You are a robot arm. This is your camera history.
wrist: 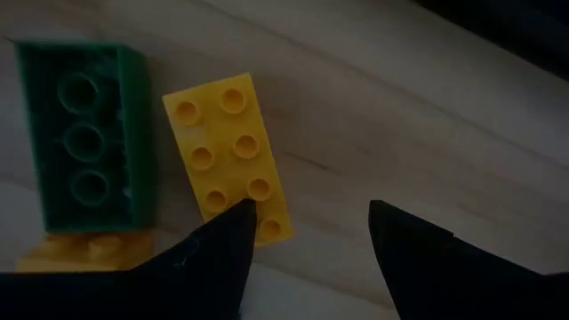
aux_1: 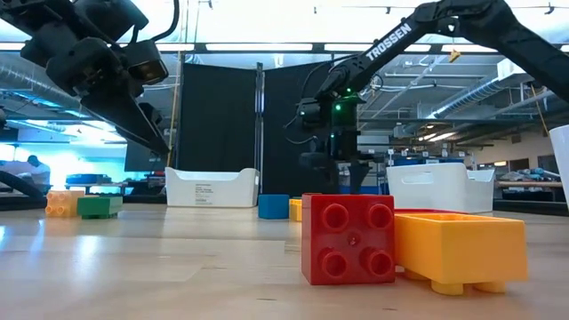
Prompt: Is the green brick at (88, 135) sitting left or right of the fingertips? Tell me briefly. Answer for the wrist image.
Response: Relative to the gripper, the green brick at (88, 135) is on the left.

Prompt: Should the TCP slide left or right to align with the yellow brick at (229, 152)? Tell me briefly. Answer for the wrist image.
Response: The yellow brick at (229, 152) is positioned to the gripper's left.

